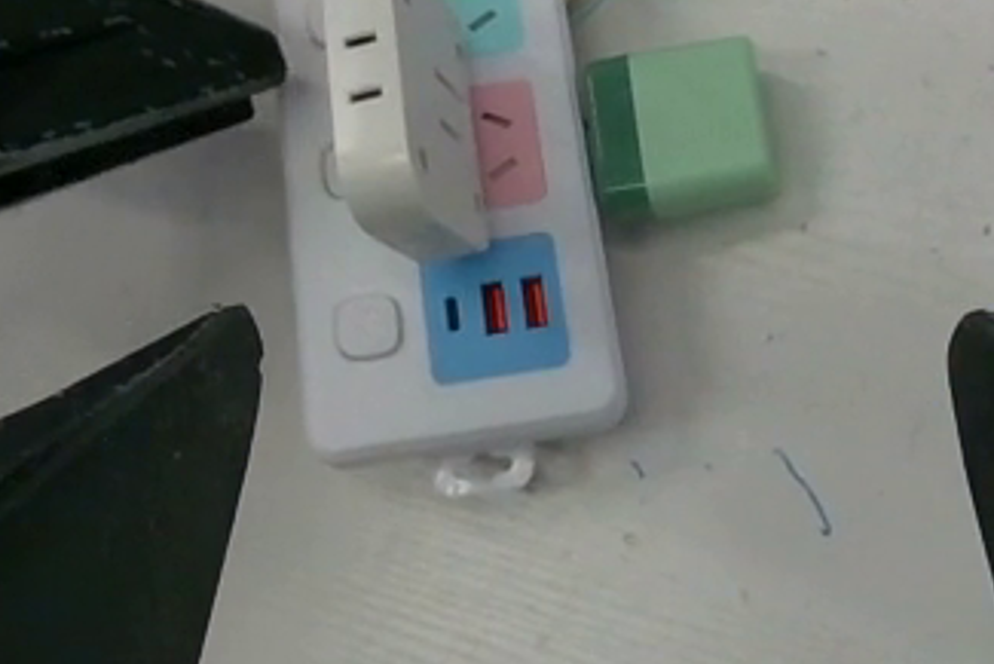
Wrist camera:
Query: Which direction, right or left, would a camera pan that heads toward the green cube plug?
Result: Right
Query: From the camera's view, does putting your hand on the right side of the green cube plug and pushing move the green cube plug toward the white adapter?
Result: Yes
